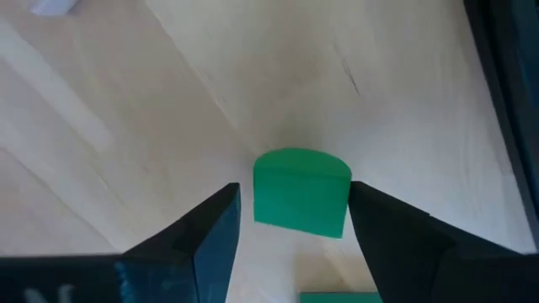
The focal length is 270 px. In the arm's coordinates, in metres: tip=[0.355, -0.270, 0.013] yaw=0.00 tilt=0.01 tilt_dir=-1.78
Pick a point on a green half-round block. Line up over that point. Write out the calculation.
Green half-round block: pixel (301, 193)
Spot straight below the gripper: (295, 196)
Offset right in the image ≈ 0.002 m
Offset up in the image ≈ 0.002 m
Image right, in the arm's axes = (cos(yaw), sin(yaw)) = (cos(0.00), sin(0.00)) = (1.000, 0.000)
Image up, in the arm's axes = (-sin(yaw), cos(yaw)) = (0.000, 1.000)
Move = offset right · image right + offset up · image up = 0.002 · (1.000, 0.000) + 0.002 · (0.000, 1.000) = (0.002, 0.002) m
Goal = tip + move = (0.355, -0.270) + (0.002, 0.002) = (0.357, -0.268) m
Distance to move = √(0.002² + 0.002²) = 0.003 m
Lined up before the move (within 0.02 m)? 0.003 < 0.02, so yes
